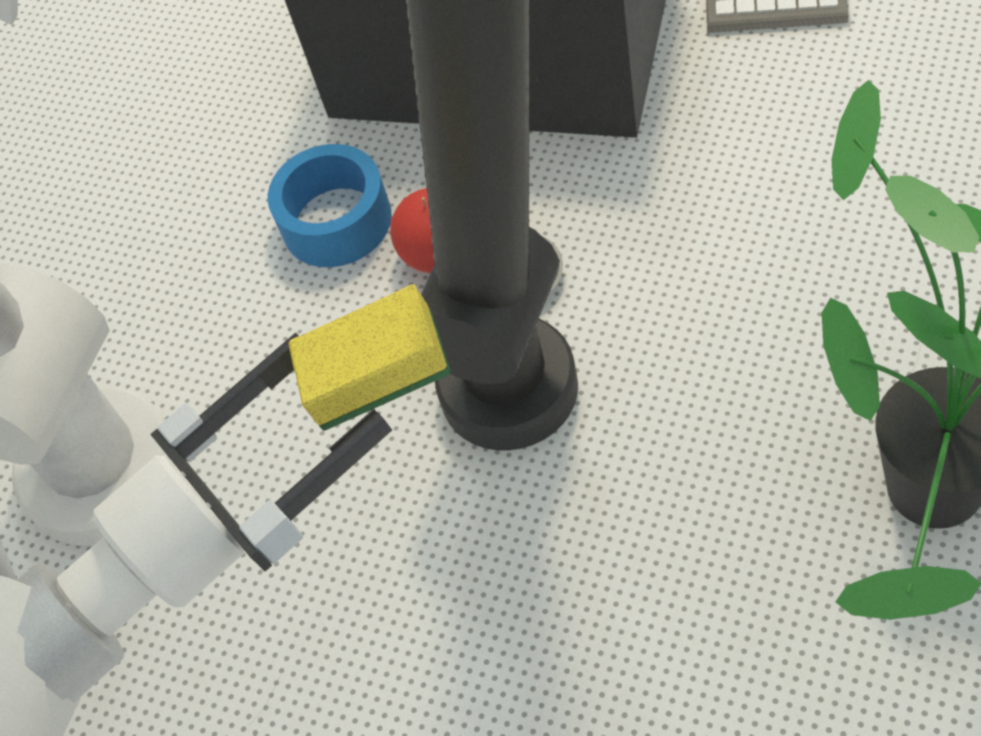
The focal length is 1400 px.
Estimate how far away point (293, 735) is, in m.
1.025
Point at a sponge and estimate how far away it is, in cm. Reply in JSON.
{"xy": [368, 358], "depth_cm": 85.2}
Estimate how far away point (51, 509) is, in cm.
111.9
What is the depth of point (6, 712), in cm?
78.2
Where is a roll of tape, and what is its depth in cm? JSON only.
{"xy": [320, 179], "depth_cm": 128.0}
